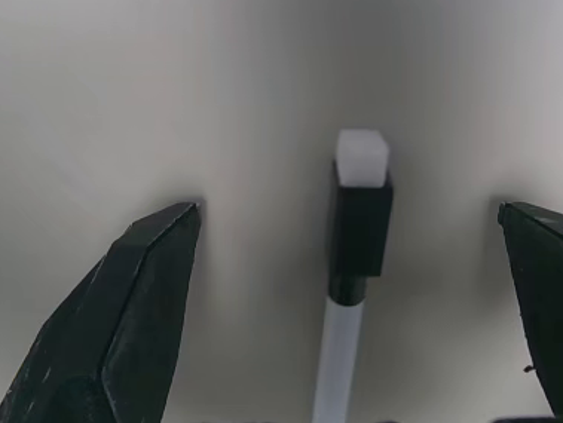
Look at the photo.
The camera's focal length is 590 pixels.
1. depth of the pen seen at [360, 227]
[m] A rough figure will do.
0.12 m
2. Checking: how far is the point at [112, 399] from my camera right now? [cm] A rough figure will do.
8 cm
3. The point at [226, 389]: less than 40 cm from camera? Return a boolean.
true
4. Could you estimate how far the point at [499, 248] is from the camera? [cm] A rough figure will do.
14 cm
